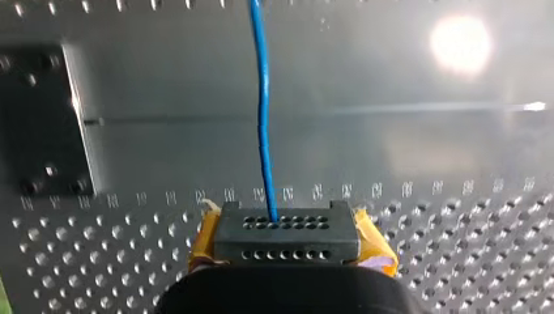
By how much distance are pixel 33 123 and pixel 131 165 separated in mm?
64

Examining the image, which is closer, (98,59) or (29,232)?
(98,59)

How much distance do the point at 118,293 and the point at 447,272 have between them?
0.799 feet

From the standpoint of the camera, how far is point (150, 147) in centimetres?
25.7

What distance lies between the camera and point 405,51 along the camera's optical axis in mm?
235

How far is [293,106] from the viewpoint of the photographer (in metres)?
0.247

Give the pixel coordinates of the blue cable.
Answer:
(261, 118)

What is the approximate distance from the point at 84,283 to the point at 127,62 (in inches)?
6.56

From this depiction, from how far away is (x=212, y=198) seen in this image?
26.8 centimetres

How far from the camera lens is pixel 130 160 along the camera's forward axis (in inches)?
10.24

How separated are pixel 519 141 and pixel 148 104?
236 millimetres

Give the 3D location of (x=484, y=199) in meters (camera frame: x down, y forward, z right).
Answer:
(0.021, 0.266, 0.138)

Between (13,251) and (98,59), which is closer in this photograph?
(98,59)

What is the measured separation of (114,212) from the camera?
0.273 meters

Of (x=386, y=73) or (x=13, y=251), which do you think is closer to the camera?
(x=386, y=73)

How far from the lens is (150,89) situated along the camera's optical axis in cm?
24.4

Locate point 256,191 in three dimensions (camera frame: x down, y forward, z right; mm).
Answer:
(16, 266, -15)

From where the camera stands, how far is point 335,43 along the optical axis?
0.234 m
